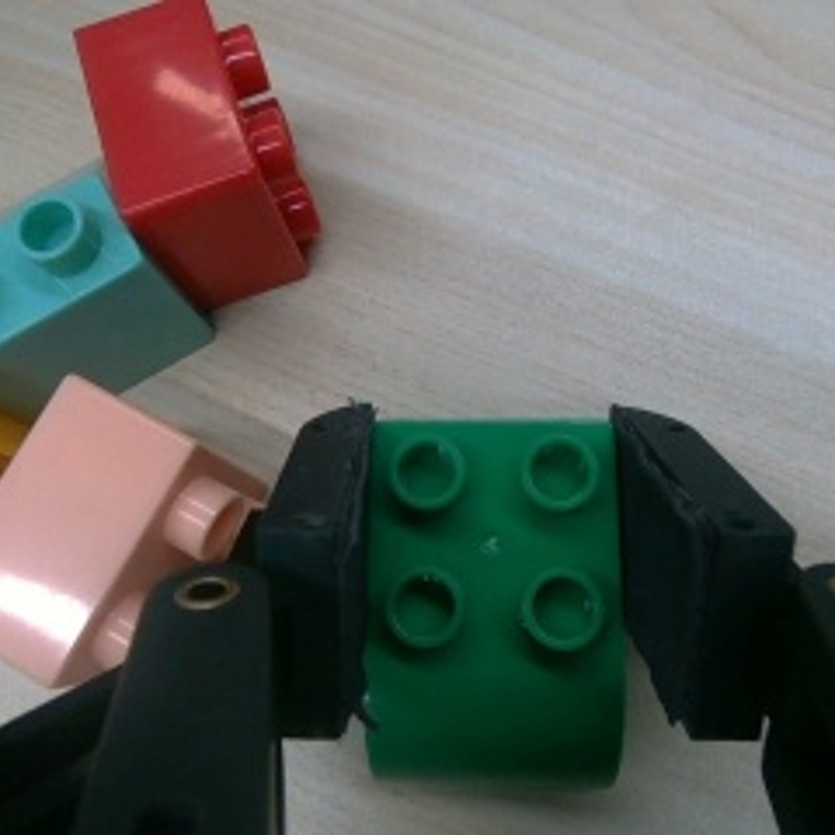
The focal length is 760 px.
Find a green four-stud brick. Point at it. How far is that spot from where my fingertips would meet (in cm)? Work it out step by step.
Where the fingertips would meet: pixel (486, 461), depth ≈ 11.2 cm
Green four-stud brick: pixel (492, 610), depth ≈ 8.5 cm
Ahead = object depth − fingertip depth = 8.5 − 11.2 = -2.7 cm
Right of the fingertips ≈ -0.1 cm
Down from the fingertips ≈ 1.5 cm
Straight-line distance = √(ahead² + right² + down²) = √((-2.7)² + (-0.1)² + 1.5²) = 3.1 cm
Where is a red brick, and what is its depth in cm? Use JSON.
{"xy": [186, 147], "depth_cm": 9.9}
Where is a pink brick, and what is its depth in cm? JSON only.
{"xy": [85, 530], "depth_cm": 8.7}
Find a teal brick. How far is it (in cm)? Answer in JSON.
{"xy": [43, 304], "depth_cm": 9.8}
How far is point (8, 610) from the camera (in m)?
0.085
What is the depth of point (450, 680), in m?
0.084
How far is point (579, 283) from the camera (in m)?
0.124
